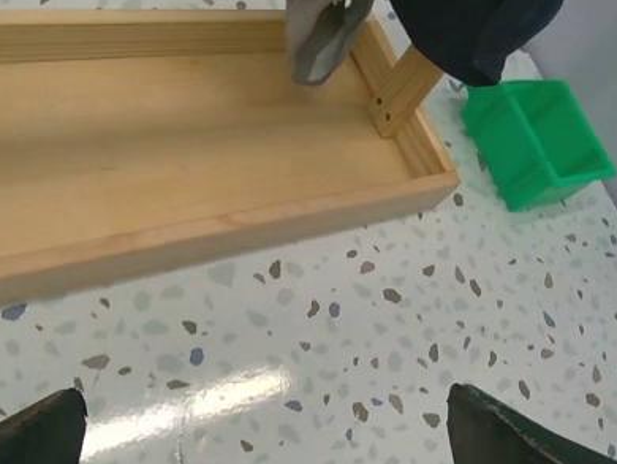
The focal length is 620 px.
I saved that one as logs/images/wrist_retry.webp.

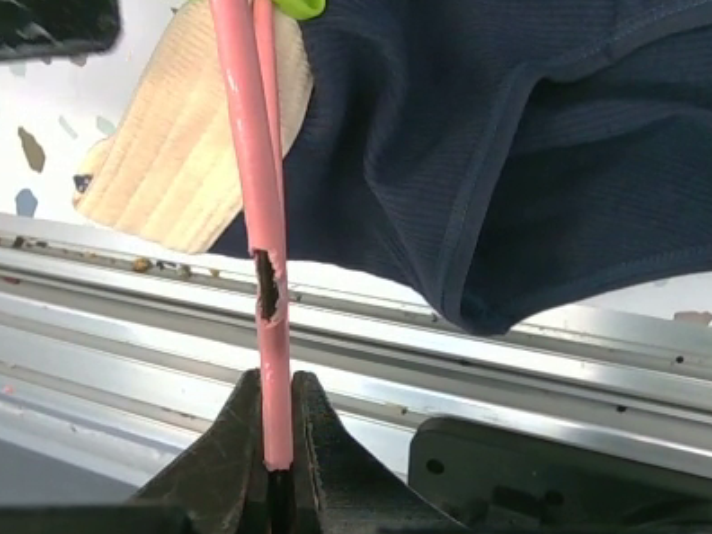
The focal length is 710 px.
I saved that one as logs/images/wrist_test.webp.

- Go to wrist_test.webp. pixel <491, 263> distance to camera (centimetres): 21.7
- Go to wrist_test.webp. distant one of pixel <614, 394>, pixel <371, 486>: pixel <614, 394>
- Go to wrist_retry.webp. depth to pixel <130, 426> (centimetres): 45.8
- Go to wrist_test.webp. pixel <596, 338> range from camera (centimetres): 23.4
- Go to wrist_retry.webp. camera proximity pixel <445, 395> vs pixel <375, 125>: pixel <445, 395>
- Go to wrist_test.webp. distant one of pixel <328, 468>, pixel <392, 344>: pixel <392, 344>
